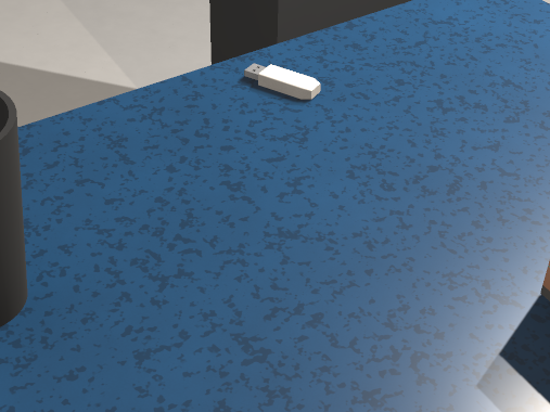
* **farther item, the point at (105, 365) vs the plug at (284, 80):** The plug at (284, 80).
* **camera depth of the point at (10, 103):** 14.8 in.
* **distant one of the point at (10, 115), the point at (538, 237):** The point at (538, 237).
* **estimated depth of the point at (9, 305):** 16.0 in.
